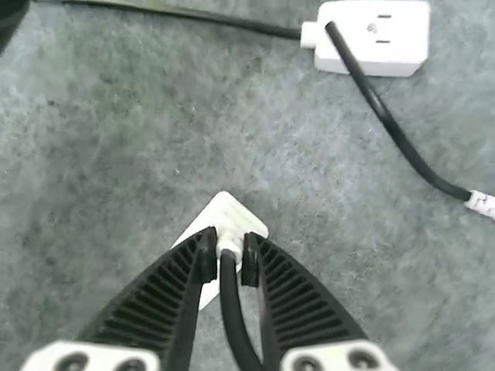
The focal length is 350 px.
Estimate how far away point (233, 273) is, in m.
0.118
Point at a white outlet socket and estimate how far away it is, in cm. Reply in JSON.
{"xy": [377, 36], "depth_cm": 15.8}
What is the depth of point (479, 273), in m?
0.183
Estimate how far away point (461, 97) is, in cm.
18.4
